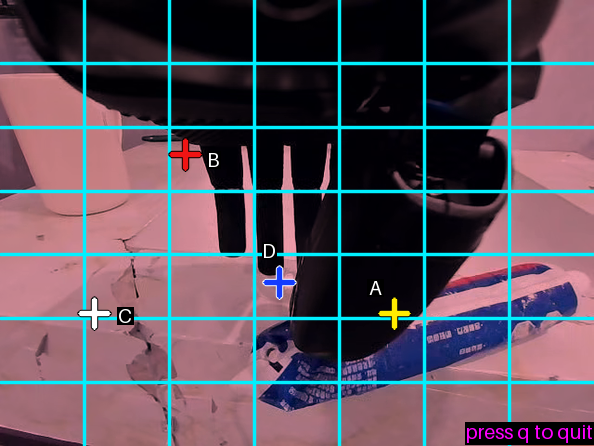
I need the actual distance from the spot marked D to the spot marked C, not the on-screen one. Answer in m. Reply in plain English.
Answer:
The spot marked D and the spot marked C are 0.102 meters apart.
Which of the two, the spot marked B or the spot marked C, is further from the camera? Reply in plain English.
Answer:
Between the spot marked B and the spot marked C, the object deeper in the scene is the spot marked B.
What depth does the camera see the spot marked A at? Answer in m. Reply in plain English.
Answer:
The estimated depth of the spot marked A from the camera is 0.062 meters.
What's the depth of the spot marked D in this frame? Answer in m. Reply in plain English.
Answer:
The camera depth at the spot marked D is 0.179 meters.
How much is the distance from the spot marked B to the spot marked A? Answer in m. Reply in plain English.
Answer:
Between the spot marked B and the spot marked A, the distance is 0.485 meters.
